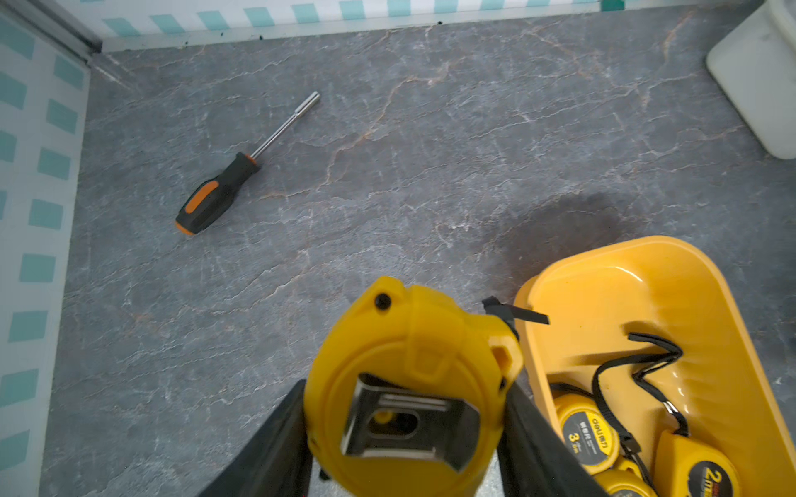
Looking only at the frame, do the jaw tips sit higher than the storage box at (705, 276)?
no
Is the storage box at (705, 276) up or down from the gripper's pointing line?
down
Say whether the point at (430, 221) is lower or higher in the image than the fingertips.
higher
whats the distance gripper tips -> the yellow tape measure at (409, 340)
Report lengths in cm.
4 centimetres
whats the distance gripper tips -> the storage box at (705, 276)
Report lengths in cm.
28 centimetres
